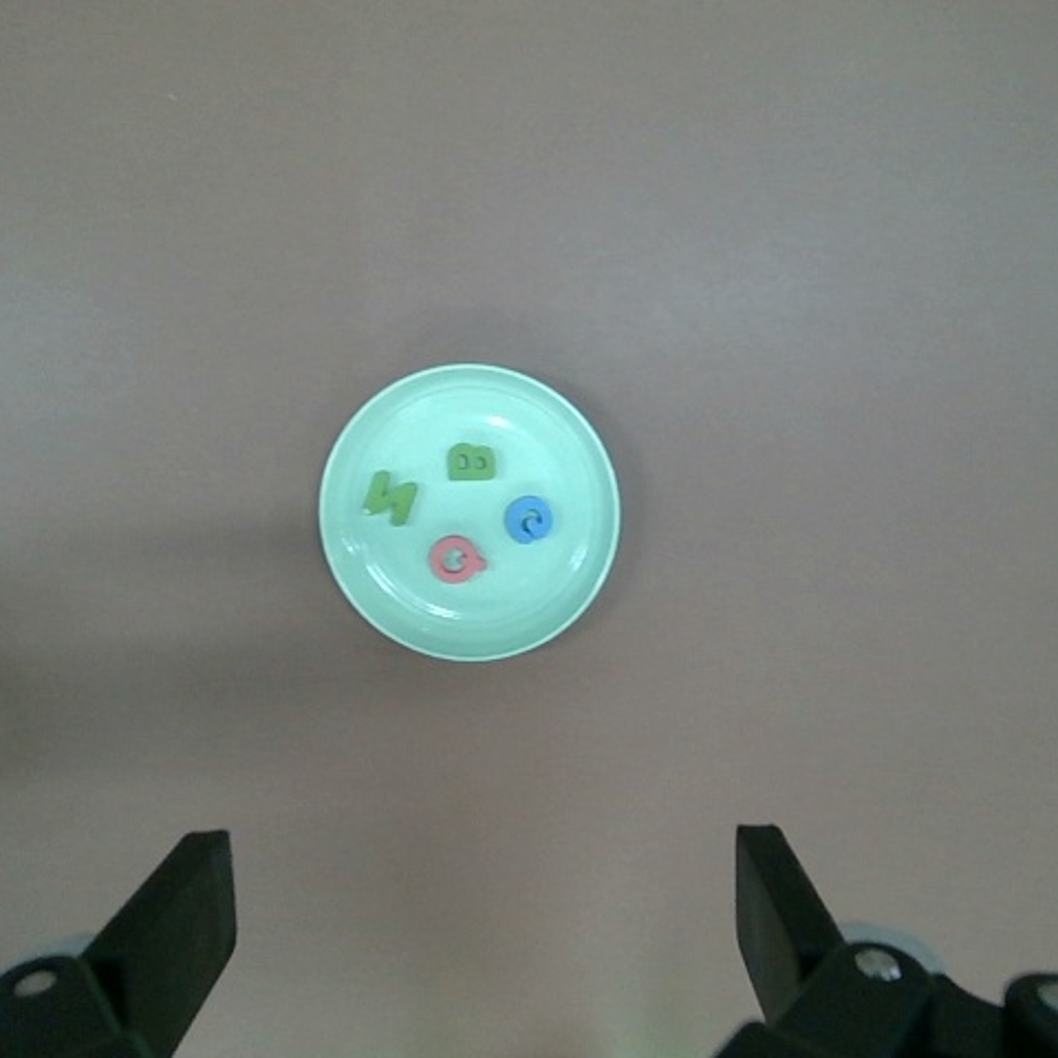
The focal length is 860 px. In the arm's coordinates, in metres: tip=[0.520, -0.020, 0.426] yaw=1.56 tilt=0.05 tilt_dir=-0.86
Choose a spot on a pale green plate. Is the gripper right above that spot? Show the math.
Pale green plate: at (362, 598)
Where the gripper would land: (542, 527)
Gap right in the image ~ -0.122 m
Gap up in the image ~ -0.044 m
Image right, in the arm's axes = (cos(yaw), sin(yaw)) = (cos(1.56), sin(1.56)) = (0.011, 1.000)
Image up, in the arm's axes = (-sin(yaw), cos(yaw)) = (-1.000, 0.011)
Move = gap right * image right + gap up * image up = -0.122 * (0.011, 1.000) + (-0.044) * (-1.000, 0.011) = (0.043, -0.122) m
Goal = tip + move = (0.520, -0.020) + (0.043, -0.122) = (0.563, -0.142) m
Length of the move = sqrt(0.043**2 + (-0.122)**2) = 0.129 m
Lined up (within 0.02 m)? 0.129 >= 0.02, so no
